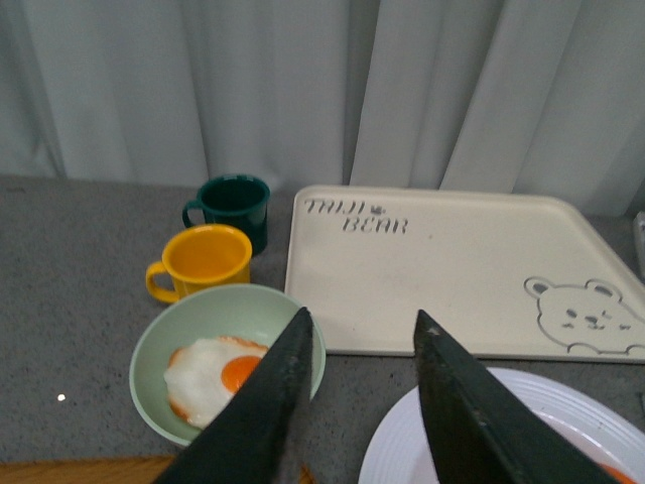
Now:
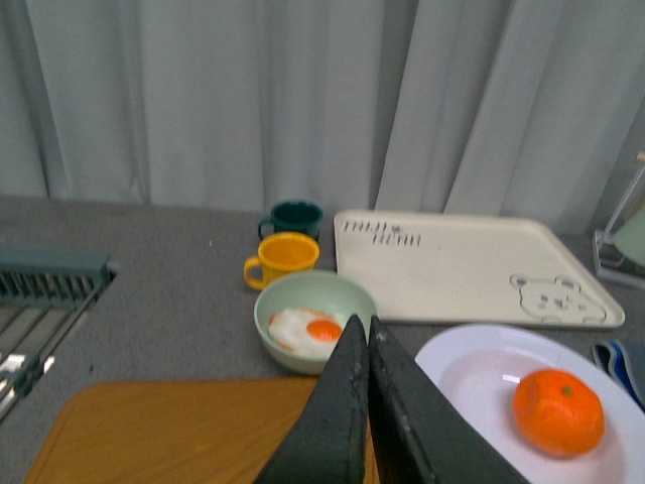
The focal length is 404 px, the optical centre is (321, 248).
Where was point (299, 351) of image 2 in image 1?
[202, 417]
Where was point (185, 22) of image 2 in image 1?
out of view
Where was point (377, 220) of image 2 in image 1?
[352, 198]
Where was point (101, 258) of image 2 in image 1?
out of view
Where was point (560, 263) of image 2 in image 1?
[592, 259]
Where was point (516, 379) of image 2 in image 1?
hidden
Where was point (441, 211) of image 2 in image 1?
[437, 186]
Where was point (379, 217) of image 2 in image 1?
[355, 194]
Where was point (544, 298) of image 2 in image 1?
[572, 314]
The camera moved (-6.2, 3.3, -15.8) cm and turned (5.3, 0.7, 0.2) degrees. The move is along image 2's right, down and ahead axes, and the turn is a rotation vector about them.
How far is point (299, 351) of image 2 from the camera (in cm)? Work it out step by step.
Match in image 1: (202, 417)
Lens distortion: small
Corrected for the turn = (202, 417) rotated by (-5.3, -0.7, -0.2) degrees = (192, 464)
Shift in y = 464 - 351 = 113 px
Pixels from centre = 464 - 248 = 216 px
Depth = (focal length * move down - pixels from centre * move ahead) / shift = (404 * 3.3 - 216 * (-15.8)) / 113 = (1333.2 - (-3412.8)) / 113 = 4746 / 113 = 42.0 cm
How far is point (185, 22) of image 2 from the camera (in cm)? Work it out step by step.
Match in image 1: out of view, so can't triangulate
Estimated depth ~ 56.2 cm
